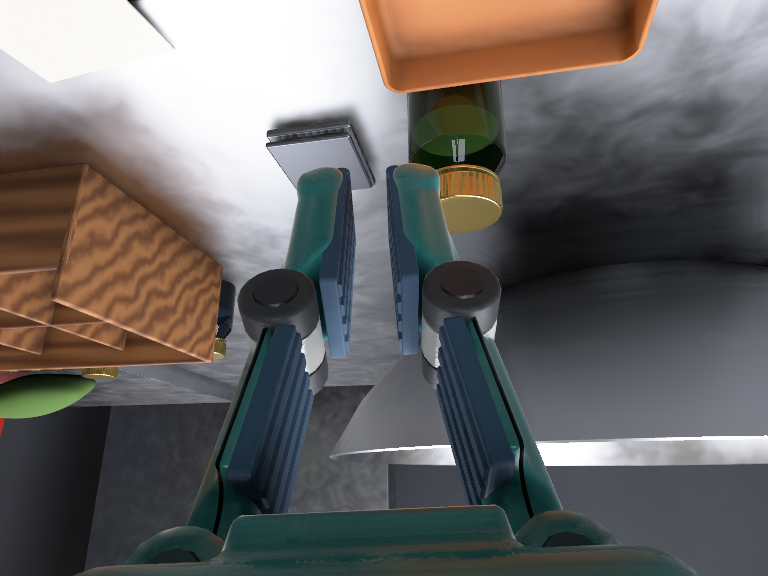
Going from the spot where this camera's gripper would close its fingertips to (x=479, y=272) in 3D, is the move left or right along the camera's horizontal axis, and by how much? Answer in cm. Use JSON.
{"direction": "right", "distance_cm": 2.2}

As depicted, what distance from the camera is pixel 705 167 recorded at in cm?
41.7

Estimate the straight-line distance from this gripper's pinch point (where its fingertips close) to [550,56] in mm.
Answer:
202

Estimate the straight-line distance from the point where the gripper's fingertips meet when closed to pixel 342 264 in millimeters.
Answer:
25

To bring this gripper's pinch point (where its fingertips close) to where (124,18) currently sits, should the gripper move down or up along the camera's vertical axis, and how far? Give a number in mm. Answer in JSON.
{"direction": "up", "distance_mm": 125}

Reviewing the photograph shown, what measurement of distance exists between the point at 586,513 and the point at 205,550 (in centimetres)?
259.4

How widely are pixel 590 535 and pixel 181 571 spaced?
48 mm

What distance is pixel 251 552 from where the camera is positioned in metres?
0.059

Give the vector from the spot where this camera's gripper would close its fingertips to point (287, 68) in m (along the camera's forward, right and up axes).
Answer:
(0.181, -0.053, 0.116)

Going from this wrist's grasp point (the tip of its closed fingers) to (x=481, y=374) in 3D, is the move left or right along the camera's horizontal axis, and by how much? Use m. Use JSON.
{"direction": "right", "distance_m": 0.019}

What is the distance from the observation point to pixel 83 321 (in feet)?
1.614

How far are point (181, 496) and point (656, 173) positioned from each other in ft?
6.623

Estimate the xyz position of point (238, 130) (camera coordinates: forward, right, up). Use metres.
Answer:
(0.373, -0.100, 0.109)

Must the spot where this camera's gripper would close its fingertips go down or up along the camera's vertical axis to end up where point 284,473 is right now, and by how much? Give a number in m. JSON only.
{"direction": "down", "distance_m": 0.044}

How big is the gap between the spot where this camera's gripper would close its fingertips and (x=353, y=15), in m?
0.194

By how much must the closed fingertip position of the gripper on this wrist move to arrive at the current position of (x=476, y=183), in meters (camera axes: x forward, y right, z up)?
(0.145, 0.051, 0.042)

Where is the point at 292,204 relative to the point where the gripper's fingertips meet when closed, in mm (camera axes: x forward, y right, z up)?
(338, -77, 60)

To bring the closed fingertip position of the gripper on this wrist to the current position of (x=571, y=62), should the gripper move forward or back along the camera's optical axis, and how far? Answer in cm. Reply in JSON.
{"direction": "forward", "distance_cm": 14.2}

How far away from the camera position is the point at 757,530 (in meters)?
2.175

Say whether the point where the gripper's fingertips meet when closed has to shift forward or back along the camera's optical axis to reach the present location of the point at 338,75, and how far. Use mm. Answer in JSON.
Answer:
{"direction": "forward", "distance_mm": 186}
